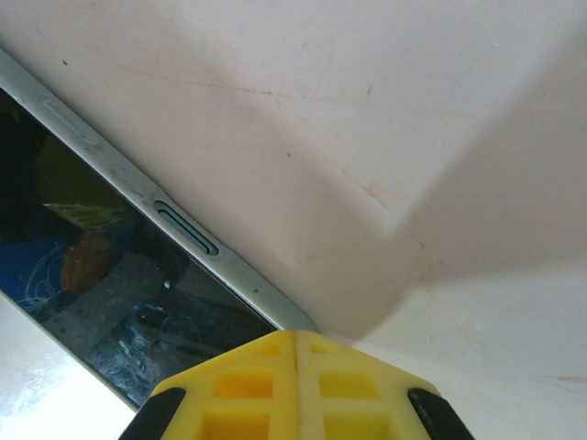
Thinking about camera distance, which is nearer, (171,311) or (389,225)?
(389,225)

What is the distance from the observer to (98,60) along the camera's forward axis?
95 millimetres

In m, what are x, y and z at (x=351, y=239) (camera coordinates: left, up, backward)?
(-0.015, -0.005, -0.090)

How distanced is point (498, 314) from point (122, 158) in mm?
107

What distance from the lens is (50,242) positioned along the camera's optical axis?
11.2 centimetres

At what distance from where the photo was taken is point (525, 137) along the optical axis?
0.235ft

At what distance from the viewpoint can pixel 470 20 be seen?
68 mm

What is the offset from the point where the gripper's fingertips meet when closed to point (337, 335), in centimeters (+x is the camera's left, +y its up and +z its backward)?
(-1.1, 0.1, -0.8)

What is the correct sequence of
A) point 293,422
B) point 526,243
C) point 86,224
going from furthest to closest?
point 86,224 > point 526,243 > point 293,422

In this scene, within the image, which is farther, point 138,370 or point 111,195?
point 138,370

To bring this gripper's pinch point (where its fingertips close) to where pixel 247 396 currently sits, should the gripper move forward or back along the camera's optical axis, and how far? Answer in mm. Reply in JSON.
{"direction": "back", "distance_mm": 21}

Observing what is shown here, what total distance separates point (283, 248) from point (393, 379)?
0.043 metres

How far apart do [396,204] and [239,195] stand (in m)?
0.040

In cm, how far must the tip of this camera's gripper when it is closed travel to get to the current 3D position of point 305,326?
0.8

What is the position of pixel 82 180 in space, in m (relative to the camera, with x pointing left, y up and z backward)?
(0.058, 0.011, -0.099)

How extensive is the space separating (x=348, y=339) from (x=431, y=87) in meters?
0.068

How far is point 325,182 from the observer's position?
0.287 feet

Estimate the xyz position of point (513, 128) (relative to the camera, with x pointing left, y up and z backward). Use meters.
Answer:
(-0.044, 0.018, -0.072)

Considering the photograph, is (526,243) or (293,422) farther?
(526,243)

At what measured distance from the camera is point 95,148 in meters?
0.099

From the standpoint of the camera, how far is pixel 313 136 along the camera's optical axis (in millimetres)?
84

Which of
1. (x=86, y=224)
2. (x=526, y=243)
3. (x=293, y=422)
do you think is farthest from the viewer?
(x=86, y=224)

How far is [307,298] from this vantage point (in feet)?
0.328

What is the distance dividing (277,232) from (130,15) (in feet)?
0.214

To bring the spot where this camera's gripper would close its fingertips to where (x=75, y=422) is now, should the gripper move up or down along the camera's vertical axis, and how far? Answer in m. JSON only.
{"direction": "down", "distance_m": 0.057}

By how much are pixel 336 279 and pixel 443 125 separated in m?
0.046

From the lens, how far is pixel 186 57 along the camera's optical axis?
0.087 metres
